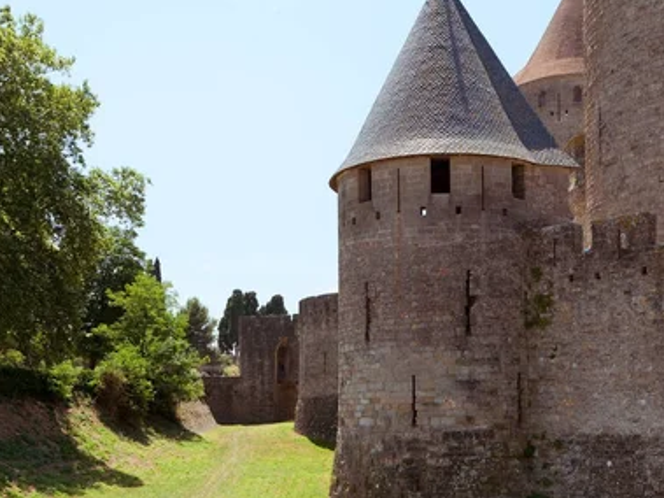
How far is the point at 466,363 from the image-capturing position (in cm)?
1791

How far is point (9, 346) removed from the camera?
1405 inches

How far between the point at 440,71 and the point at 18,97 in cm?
1348

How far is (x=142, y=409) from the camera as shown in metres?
33.3

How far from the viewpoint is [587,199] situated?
21414mm

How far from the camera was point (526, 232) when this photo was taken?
1842 cm

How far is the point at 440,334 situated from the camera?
1800cm

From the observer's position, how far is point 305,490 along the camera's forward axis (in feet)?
81.9

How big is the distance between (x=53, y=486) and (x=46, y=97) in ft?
35.1

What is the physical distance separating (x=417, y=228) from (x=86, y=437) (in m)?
14.1

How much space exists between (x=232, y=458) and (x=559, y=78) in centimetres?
1826

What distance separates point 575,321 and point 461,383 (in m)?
2.12

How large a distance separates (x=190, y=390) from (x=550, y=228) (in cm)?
2056

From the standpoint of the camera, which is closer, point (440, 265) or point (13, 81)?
point (440, 265)

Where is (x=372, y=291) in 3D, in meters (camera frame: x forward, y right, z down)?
(18.79, 0.70, 0.74)

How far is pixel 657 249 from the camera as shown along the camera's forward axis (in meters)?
16.2

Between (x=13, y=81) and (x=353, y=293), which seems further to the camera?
(x=13, y=81)

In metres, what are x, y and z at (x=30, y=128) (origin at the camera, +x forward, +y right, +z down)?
(28.29, -7.63, -3.05)

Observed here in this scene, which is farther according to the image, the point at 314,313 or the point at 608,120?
the point at 314,313

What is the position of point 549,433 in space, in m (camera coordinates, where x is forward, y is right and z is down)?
(17.78, 3.57, 3.04)

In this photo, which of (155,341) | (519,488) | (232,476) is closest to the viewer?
(519,488)

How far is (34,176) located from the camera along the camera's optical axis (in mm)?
28267

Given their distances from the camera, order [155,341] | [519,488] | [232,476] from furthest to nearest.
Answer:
1. [155,341]
2. [232,476]
3. [519,488]
